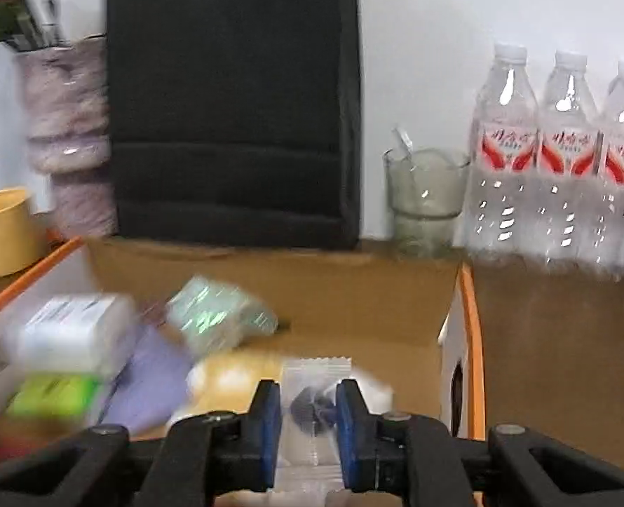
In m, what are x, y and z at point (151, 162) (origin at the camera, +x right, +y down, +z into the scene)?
(-0.165, -0.094, 0.514)

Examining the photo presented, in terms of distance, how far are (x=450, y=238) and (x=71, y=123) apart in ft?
1.414

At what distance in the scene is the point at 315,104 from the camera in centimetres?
44.3

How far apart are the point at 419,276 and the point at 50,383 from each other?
0.279m

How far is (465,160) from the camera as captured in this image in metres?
0.545

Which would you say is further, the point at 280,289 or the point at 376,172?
the point at 376,172

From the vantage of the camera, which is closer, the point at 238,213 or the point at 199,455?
the point at 199,455

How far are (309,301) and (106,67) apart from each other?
31.8cm

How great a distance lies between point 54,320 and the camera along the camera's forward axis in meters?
0.324

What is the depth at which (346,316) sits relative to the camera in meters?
0.411

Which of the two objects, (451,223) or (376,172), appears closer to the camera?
(451,223)

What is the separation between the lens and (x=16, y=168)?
0.733 m

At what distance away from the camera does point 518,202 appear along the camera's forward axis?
1.635 feet

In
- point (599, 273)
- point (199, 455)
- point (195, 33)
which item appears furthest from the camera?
point (599, 273)

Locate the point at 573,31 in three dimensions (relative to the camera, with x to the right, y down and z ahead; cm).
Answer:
(26.5, -22.7, 44.8)

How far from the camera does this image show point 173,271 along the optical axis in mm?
428

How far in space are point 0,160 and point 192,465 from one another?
2.770 ft

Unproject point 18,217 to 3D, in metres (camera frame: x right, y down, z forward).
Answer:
(-0.331, -0.043, 0.522)

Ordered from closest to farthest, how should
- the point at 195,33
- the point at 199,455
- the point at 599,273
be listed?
1. the point at 199,455
2. the point at 195,33
3. the point at 599,273

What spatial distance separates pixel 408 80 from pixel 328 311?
0.884 ft

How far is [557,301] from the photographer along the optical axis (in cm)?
46.5

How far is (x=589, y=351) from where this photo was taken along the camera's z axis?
0.389 m

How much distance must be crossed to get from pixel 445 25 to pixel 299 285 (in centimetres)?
30.8
